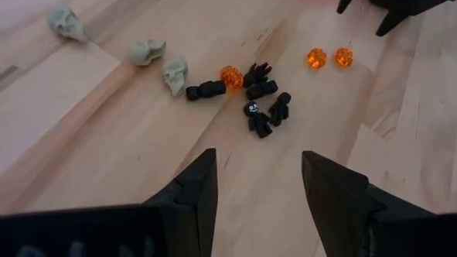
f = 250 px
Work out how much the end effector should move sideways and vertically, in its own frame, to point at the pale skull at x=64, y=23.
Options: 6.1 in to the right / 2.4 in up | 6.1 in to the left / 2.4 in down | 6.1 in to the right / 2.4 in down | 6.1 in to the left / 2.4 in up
6.1 in to the left / 2.4 in up
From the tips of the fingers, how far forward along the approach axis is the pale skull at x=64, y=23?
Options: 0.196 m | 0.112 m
0.112 m
